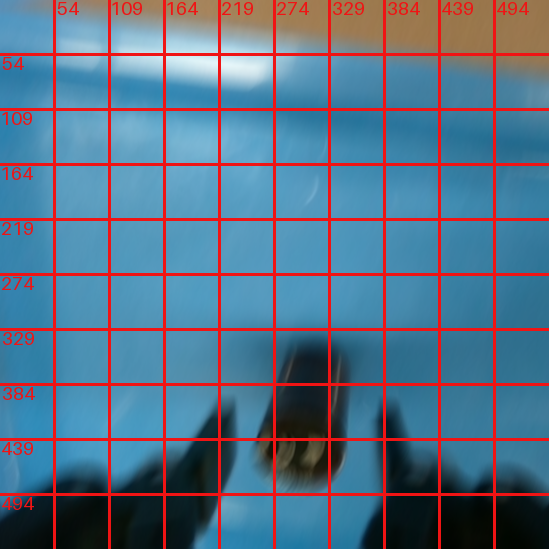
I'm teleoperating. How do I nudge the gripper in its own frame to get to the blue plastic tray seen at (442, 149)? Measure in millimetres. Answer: right by 50mm, then up by 108mm, then forward by 1mm
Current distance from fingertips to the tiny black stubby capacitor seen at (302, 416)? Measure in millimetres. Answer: 33mm
